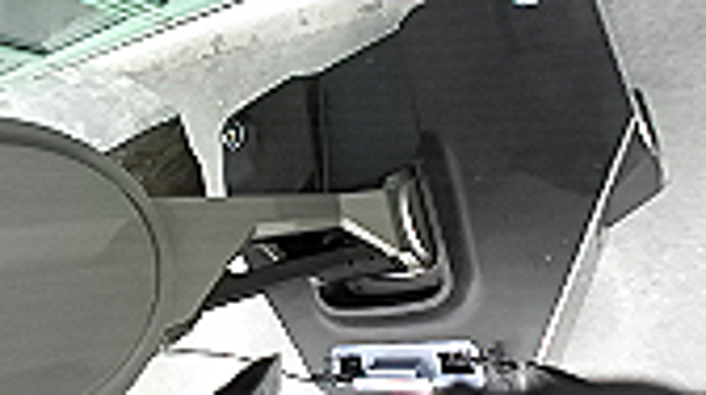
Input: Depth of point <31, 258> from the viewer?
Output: 6.0 inches
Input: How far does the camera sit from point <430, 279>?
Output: 18.0 inches
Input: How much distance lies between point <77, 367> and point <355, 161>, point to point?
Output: 20.0 inches
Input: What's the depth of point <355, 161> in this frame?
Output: 25.0 inches
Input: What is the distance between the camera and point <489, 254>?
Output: 17.2 inches
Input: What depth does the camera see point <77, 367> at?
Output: 6.3 inches
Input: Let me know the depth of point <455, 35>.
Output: 20.0 inches
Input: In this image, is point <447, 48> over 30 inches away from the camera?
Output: nope
